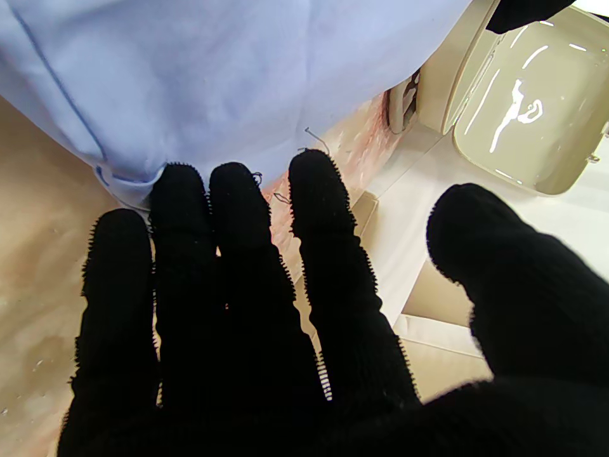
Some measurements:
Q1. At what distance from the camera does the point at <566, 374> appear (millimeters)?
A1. The depth is 58 mm.

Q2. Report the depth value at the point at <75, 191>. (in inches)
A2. It's 5.2 in away.

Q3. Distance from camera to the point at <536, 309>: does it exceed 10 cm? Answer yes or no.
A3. no

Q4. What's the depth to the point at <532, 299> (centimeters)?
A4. Around 6.6 cm.

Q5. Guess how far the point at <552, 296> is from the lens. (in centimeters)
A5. Depth: 6.4 cm.

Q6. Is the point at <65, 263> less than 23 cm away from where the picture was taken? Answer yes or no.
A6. yes

